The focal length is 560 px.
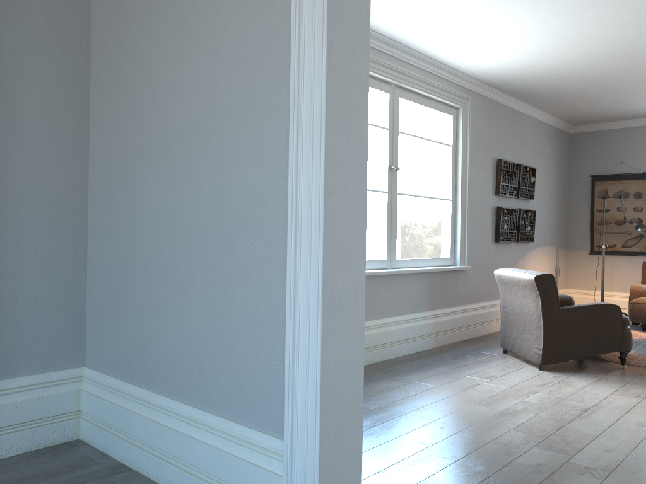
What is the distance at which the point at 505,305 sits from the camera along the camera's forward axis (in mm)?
5139

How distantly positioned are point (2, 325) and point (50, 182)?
717 mm

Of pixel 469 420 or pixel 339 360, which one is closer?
pixel 339 360

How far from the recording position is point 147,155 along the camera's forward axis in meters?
2.52

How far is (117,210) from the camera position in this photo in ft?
8.87

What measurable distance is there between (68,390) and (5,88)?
1.49 meters

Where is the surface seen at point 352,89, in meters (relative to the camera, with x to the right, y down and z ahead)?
(0.10, -0.50, 1.89)

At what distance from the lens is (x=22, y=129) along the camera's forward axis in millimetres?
2667

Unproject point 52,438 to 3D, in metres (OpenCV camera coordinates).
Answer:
(-1.33, 0.99, 2.75)

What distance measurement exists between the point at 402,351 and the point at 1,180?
351 centimetres

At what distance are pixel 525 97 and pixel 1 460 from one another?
619cm

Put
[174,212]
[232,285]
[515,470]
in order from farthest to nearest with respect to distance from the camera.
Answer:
[515,470] → [174,212] → [232,285]

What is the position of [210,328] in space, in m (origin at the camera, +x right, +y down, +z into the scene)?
(-0.44, 0.35, 2.20)

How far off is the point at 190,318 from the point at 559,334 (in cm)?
334

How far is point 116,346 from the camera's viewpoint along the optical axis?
269 centimetres

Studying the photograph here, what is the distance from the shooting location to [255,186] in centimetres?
202

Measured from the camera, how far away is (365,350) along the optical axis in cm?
461

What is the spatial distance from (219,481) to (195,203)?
107cm

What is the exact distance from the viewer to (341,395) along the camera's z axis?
1865 mm

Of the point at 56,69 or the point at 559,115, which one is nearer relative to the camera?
the point at 56,69

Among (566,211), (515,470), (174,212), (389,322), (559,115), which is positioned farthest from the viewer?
(566,211)

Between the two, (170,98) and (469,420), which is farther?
(469,420)

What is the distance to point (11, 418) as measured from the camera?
8.56 feet
